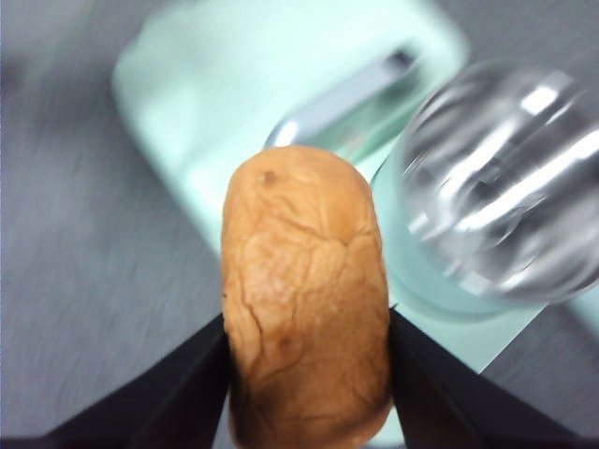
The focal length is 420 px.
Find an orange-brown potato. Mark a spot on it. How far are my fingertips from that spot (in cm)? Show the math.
Where the fingertips would meet: at (310, 324), depth ~ 12.3 cm
Orange-brown potato: at (304, 284), depth ~ 9.5 cm
Ahead = object depth - fingertip depth = 9.5 - 12.3 = -2.8 cm
Right of the fingertips ~ -0.2 cm
Down from the fingertips ~ -1.6 cm
Distance = sqrt(ahead**2 + right**2 + down**2) = sqrt((-2.8)**2 + (-0.2)**2 + (-1.6)**2) = 3.2 cm
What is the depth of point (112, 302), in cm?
35.3
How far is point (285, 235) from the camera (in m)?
0.10
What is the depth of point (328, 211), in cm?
10.2
